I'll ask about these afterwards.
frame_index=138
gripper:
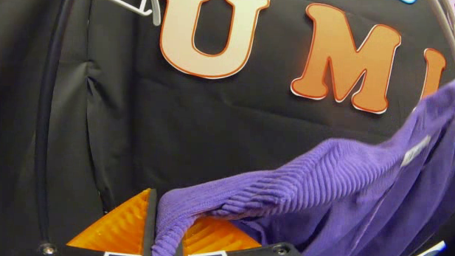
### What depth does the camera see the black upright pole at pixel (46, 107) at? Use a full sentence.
Relative to the camera, the black upright pole at pixel (46, 107) sits at a depth of 9.1 inches.

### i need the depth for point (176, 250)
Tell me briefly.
Point (176, 250) sits 3.4 inches from the camera.

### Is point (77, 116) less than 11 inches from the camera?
no

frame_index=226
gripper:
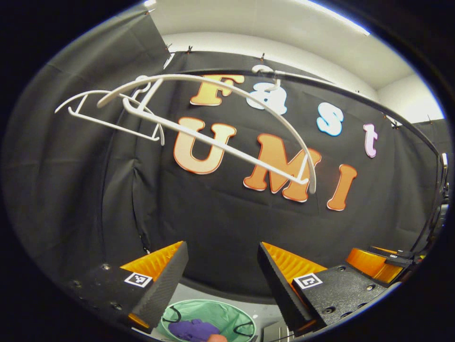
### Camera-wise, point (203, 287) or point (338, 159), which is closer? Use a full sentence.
Of point (203, 287) and point (338, 159), the shallower in depth is point (338, 159).

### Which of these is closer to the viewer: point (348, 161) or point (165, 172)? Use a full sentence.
Of point (348, 161) and point (165, 172), the shallower in depth is point (348, 161).

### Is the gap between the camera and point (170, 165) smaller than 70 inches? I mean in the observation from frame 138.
yes

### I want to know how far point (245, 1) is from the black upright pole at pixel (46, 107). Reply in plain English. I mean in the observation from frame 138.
Straight-line distance, point (245, 1) to the black upright pole at pixel (46, 107): 24.8 inches.

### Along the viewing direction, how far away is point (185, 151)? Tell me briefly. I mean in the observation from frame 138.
The camera sees point (185, 151) at a depth of 30.6 inches.

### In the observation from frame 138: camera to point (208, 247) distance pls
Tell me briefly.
The distance from the camera to point (208, 247) is 3.7 inches.

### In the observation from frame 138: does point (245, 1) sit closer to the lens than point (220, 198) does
no

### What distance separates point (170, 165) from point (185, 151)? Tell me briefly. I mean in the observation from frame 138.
Between point (170, 165) and point (185, 151), the distance is 3.4 inches.

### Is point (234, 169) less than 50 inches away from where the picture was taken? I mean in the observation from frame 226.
yes

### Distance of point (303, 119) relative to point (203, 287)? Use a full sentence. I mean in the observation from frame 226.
A string stretched from point (203, 287) to point (303, 119) would measure 53.1 inches.

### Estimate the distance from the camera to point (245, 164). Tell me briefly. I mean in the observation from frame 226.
Along the camera's viewing axis, point (245, 164) is 29.3 inches out.

